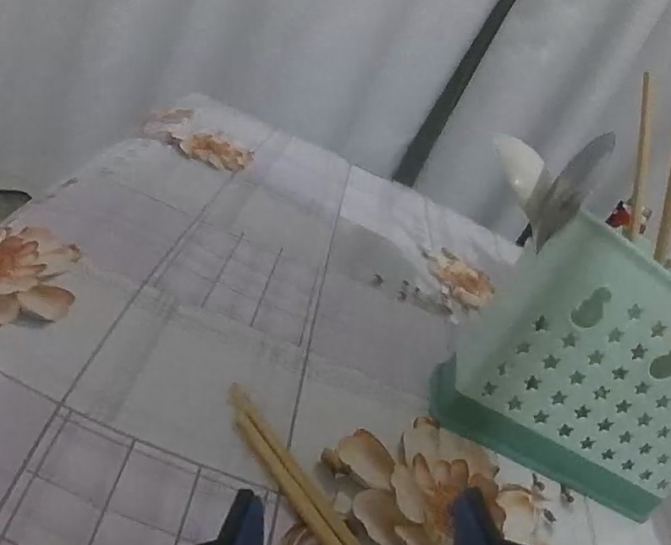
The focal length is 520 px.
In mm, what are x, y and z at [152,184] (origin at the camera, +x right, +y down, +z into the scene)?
(-133, -68, 365)

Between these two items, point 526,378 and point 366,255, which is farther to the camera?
point 366,255

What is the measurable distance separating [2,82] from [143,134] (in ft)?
2.469

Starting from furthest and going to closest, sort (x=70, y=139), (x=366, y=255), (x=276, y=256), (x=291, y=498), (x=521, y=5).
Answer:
(x=70, y=139) > (x=521, y=5) > (x=366, y=255) > (x=276, y=256) > (x=291, y=498)

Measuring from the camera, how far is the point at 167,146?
1.423 feet

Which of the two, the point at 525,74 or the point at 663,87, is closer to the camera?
the point at 525,74

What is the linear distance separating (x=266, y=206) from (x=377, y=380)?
0.184 meters

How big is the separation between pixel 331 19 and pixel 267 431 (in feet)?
2.715

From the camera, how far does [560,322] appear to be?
23.9cm

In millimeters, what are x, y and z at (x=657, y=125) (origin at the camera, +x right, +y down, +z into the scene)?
(801, -418, 1118)

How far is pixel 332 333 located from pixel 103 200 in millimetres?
175

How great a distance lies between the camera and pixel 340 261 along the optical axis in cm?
38.7

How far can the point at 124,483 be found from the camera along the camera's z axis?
0.555ft

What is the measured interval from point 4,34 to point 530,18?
1013 millimetres

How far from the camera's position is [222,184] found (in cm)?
41.3

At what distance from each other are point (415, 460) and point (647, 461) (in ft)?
0.507

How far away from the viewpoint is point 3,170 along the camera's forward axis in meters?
1.002

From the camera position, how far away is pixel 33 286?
0.751ft

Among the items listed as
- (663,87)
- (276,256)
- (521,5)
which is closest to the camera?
(276,256)

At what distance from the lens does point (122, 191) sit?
34.0 centimetres

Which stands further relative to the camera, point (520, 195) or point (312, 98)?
point (312, 98)

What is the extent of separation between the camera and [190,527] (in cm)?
16.7

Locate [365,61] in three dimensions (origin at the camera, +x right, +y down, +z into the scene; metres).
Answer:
(0.052, -0.390, 0.899)
